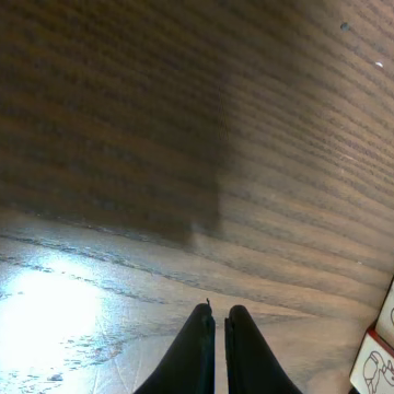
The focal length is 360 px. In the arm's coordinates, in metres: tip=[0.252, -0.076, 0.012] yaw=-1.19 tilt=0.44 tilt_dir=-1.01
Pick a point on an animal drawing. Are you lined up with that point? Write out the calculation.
Animal drawing: pixel (380, 372)
Spot straight below the gripper: (185, 274)
Gap right in the picture: about 0.088 m
Gap up in the picture: about -0.070 m
Picture right, in the arm's axes = (cos(yaw), sin(yaw)) = (cos(-1.19), sin(-1.19)) = (0.372, -0.928)
Picture up, in the arm's axes = (-sin(yaw), cos(yaw)) = (0.928, 0.372)
Move = gap right * picture right + gap up * picture up = 0.088 * (0.372, -0.928) + (-0.070) * (0.928, 0.372) = (-0.032, -0.108) m
New position = tip + move = (0.252, -0.076) + (-0.032, -0.108) = (0.220, -0.184) m
Distance to move = sqrt((-0.032)^2 + (-0.108)^2) = 0.113 m
Lined up (within 0.02 m)? 0.113 >= 0.02, so no
